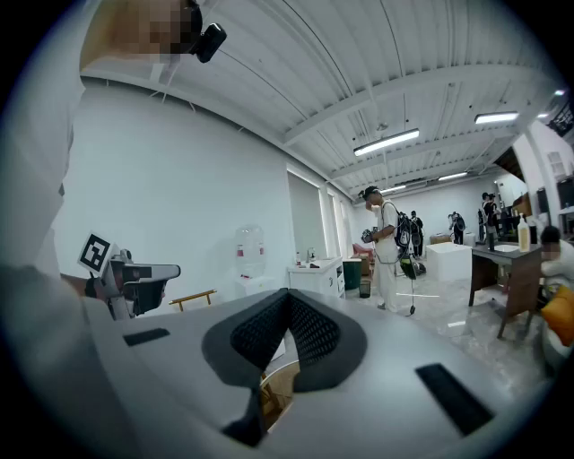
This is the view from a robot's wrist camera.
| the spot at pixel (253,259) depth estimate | 46.3 in |
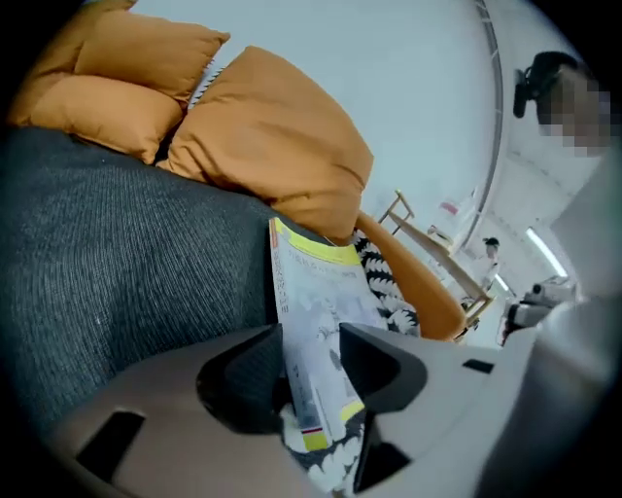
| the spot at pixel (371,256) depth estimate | 16.6 in |
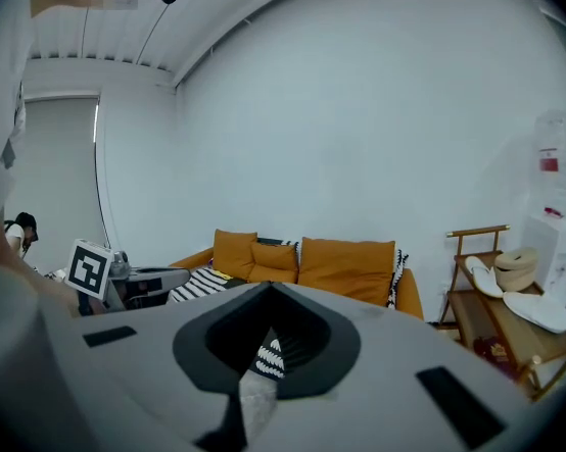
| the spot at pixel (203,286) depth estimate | 44.3 in |
